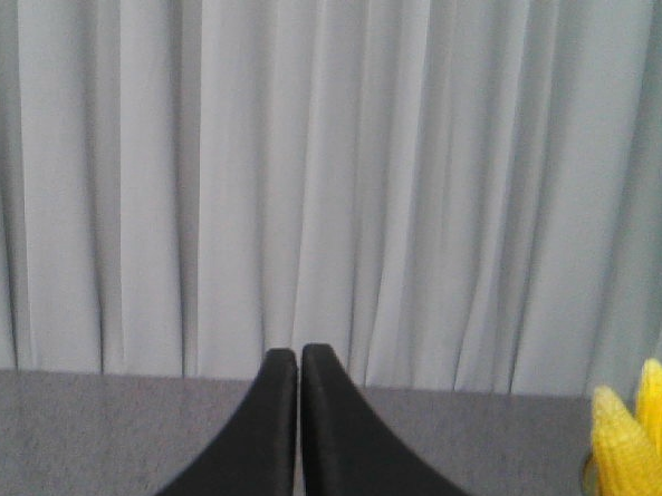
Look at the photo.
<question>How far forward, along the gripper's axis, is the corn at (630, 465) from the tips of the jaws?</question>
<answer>around 19.9 centimetres</answer>
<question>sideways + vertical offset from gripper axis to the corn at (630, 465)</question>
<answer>right: 23.6 centimetres, down: 21.5 centimetres</answer>
